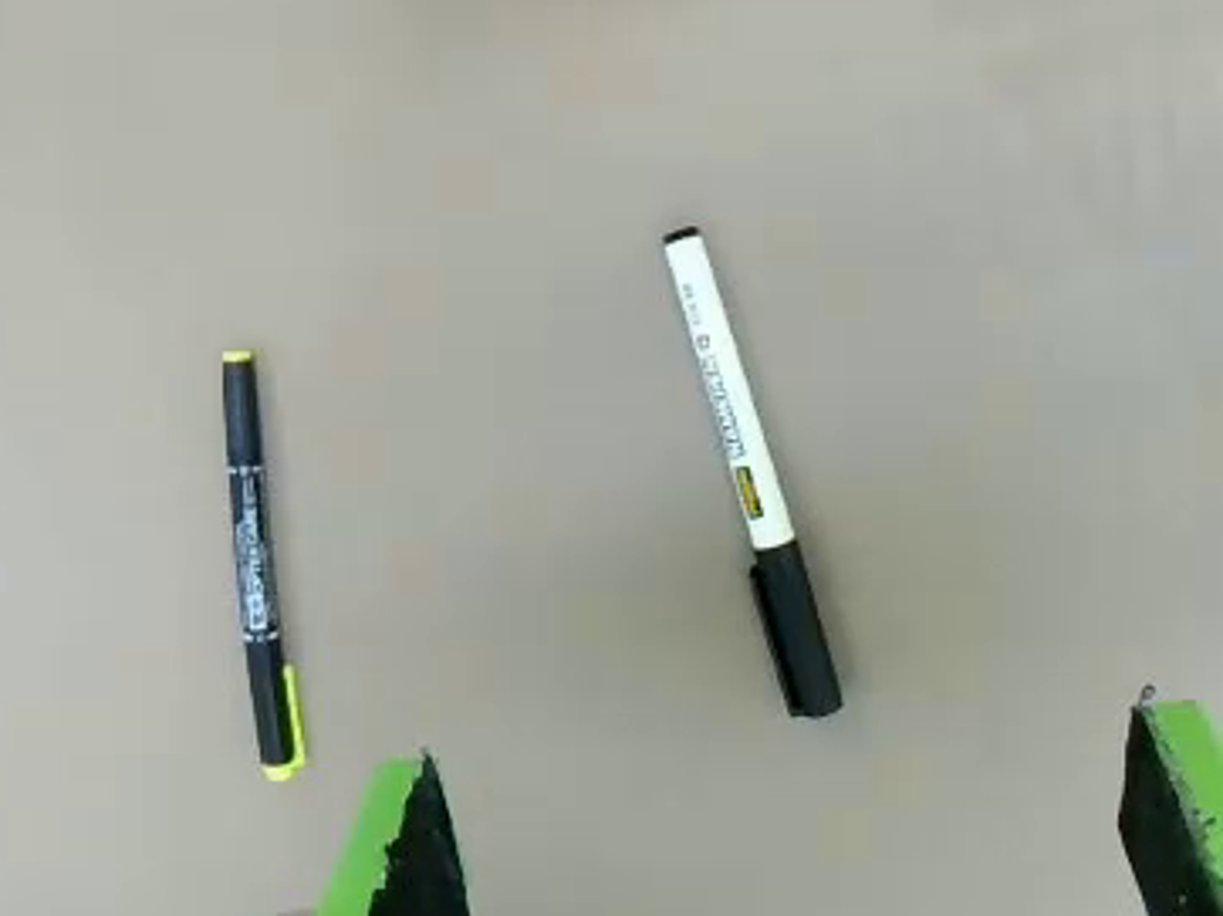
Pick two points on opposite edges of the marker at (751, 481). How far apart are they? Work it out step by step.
Real span ≈ 13.8 cm
Endpoints: (681, 229), (817, 714)
Span in pixels = √((817 − 681)² + (714 − 229)²) = 504 px
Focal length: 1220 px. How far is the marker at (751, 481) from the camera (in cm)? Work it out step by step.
Distance = focal length × real span ÷ span in pixels = 1220 × 13.8 ÷ 504 = 33.4 cm
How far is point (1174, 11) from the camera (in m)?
0.303
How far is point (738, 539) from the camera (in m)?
0.336
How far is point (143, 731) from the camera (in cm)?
37.0
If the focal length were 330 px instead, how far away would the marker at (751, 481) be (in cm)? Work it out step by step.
Distance = focal length × real span ÷ span in pixels = 330 × 13.8 ÷ 504 = 9.0 cm
